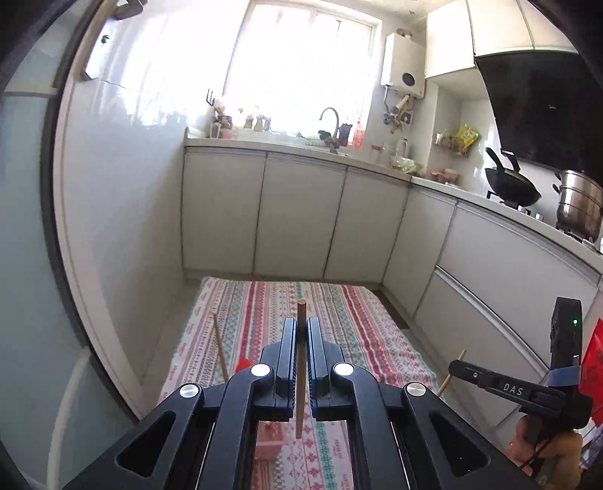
**What's the camera depth reading for pixel column 463, row 267, in cm? Digits only.**
80.8

**Compute the norm of the vector from pixel column 386, row 121 to pixel column 463, row 267. Give it in cm. Digits only.**
129.8

**What's the as-the-crow-flies distance from pixel column 176, row 302 to pixel column 466, row 142, in cm? Digits only.**
208.5

